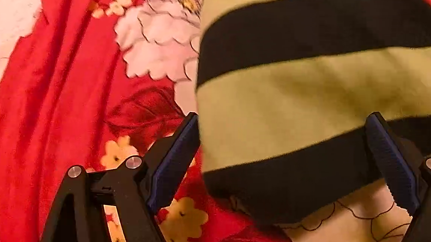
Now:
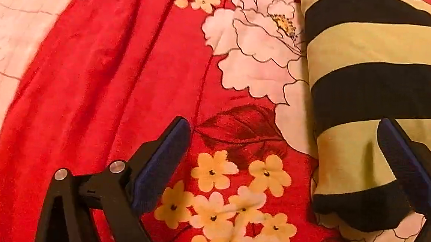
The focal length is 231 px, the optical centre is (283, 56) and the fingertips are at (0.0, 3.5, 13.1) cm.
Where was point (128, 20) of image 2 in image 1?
[53, 41]
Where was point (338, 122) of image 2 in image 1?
[209, 78]
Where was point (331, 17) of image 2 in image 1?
out of view
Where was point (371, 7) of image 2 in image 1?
out of view
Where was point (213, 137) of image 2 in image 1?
[117, 125]
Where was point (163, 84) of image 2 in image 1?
[81, 86]
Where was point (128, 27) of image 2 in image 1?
[54, 47]
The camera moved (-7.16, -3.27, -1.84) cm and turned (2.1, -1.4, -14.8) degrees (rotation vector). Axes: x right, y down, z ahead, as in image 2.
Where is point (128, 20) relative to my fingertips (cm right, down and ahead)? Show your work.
Match in image 1: (53, 41)
Lens distortion: too large to triangulate
Depth ≈ 15.8 cm
Right of the camera ≈ -12.7 cm
Down from the camera ≈ -2.9 cm
From the fingertips = (right, down, depth) - fingertips = (-12.7, -2.9, 15.8) - (0.0, 3.5, 13.1) = (-12.7, -6.4, 2.7) cm
Between the fingers? no
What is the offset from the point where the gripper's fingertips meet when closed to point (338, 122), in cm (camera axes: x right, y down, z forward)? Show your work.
Match in image 1: (209, 78)
Lens distortion: small
Corrected for the turn = (209, 78) rotated by (-2.1, 1.4, 14.8) degrees = (211, 67)
Parallax in x = 211 - 338 = -127 px
Pixels from centre = 211 - 283 = -72 px
Depth = (focal length · move right - pixels from centre · move ahead) / parallax = (231 · (-7.16) - (-72) · (-1.84)) / (-127) = (-1653.96 - 132.48) / (-127) = -1786.44 / (-127) = 14.1 cm
Right of the camera ≈ 3.5 cm
Down from the camera ≈ 4.2 cm
From the fingertips = (right, down, depth) - fingertips = (3.5, 4.2, 14.1) - (0.0, 3.5, 13.1) = (3.5, 0.7, 1.0) cm
Between the fingers? maybe
